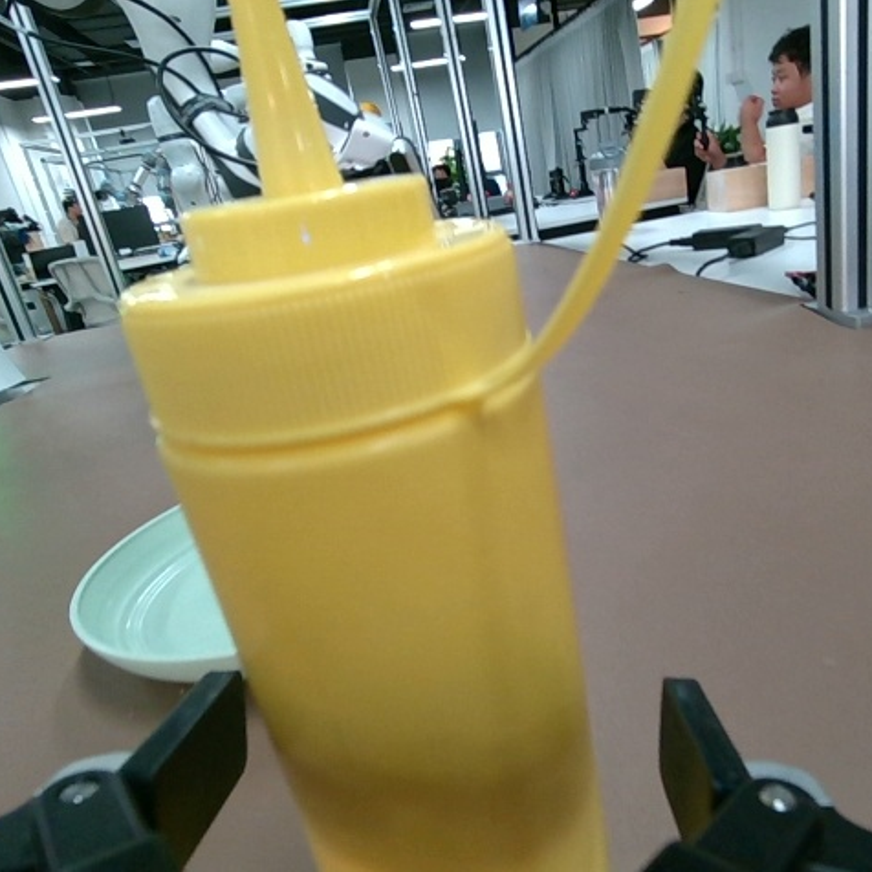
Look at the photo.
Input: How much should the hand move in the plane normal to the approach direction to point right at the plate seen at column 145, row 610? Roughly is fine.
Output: It's 15 centimeters left and 4 centimeters down.
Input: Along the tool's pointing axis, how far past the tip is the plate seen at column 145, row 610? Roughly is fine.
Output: 16 centimeters in the pointing direction.
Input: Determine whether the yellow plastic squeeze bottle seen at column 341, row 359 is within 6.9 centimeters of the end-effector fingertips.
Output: no
